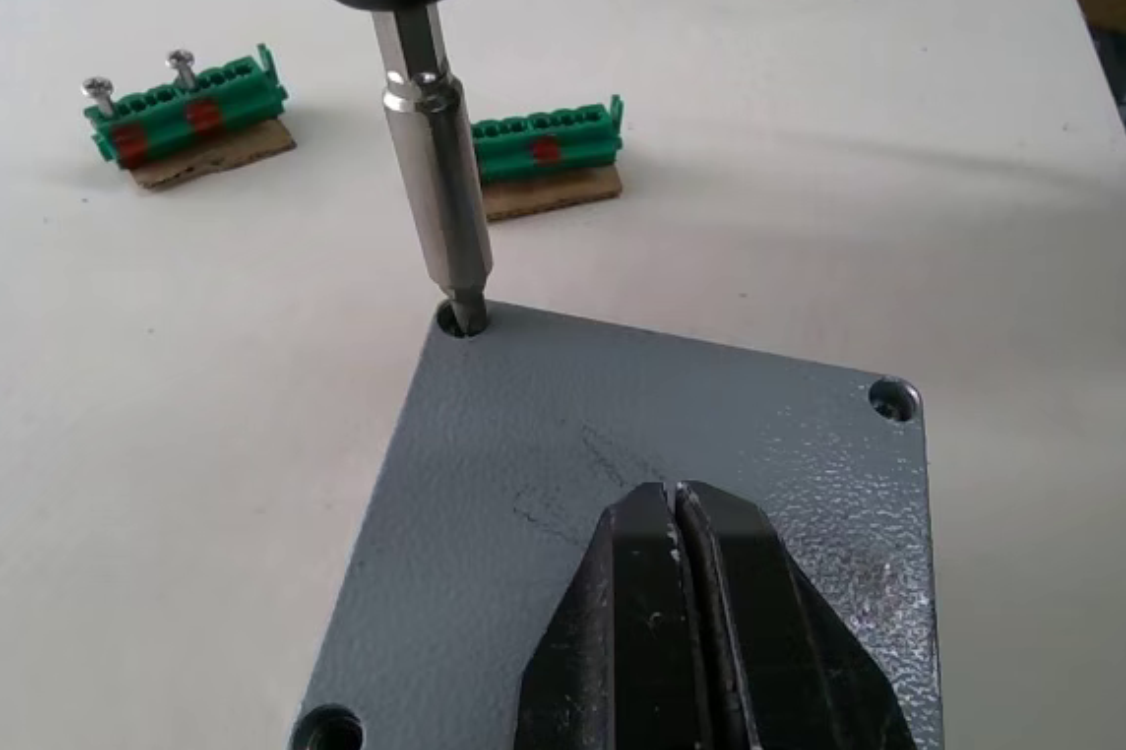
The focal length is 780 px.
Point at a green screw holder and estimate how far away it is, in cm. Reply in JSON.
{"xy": [520, 146], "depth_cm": 20.2}
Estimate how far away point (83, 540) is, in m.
0.155
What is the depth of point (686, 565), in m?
0.085
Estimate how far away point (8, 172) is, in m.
0.201
